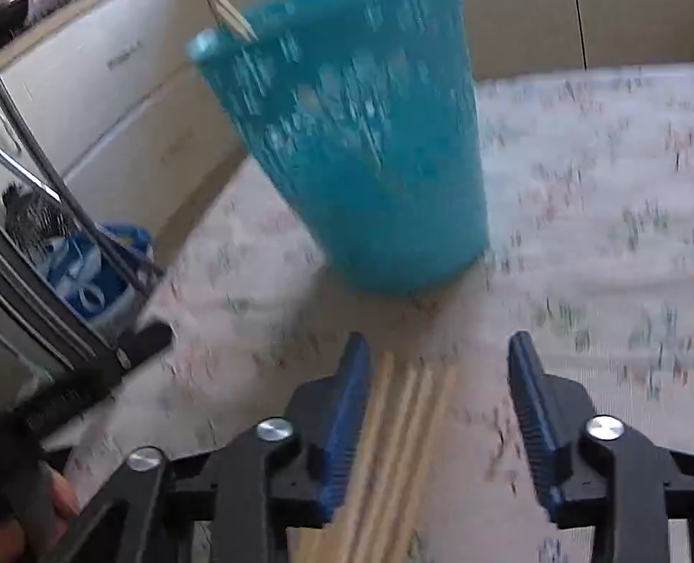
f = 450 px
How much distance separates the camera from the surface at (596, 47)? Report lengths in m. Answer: Approx. 0.889m
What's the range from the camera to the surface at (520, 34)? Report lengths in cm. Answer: Approx. 96.5cm
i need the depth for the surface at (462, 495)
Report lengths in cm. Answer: Approx. 16.2cm
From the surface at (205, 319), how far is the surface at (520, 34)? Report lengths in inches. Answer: Approx. 42.7in
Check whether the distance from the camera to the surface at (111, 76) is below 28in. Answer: No
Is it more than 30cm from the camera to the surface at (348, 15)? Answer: No
